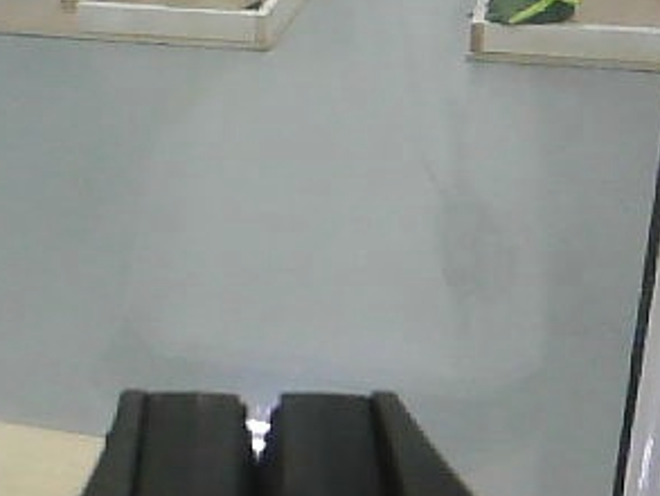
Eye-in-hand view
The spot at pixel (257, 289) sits sixty-two centimetres from the camera.
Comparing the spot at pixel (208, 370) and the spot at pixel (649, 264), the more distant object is the spot at pixel (208, 370).
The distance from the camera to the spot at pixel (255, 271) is sixty-one centimetres.
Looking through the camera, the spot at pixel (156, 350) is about sixty-six centimetres away.
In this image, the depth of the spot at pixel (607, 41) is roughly fifty centimetres.
